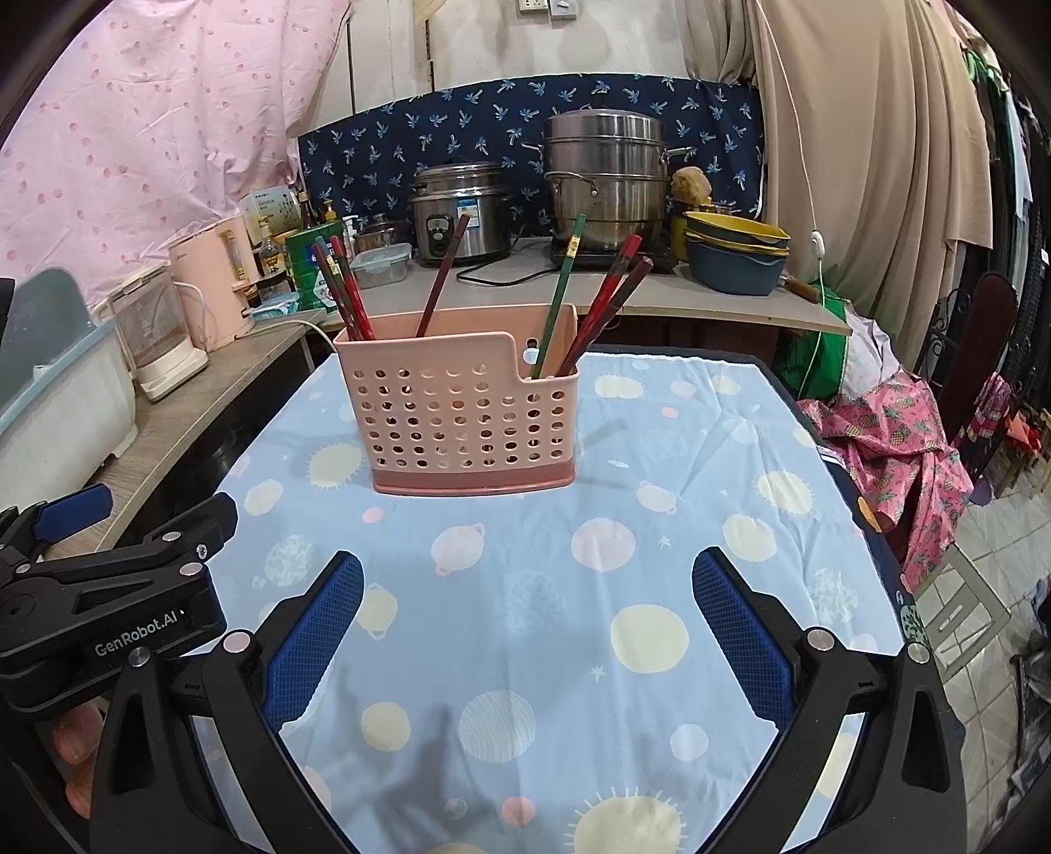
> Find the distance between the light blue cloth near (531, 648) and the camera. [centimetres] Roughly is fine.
approx. 24 centimetres
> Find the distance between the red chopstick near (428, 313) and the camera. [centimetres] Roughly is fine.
approx. 32 centimetres
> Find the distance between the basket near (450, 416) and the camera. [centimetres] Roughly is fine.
approx. 31 centimetres
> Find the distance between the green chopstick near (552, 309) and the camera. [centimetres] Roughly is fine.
approx. 32 centimetres
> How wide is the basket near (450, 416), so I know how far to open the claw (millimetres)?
approx. 178 millimetres
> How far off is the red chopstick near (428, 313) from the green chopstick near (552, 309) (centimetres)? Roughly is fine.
approx. 10 centimetres
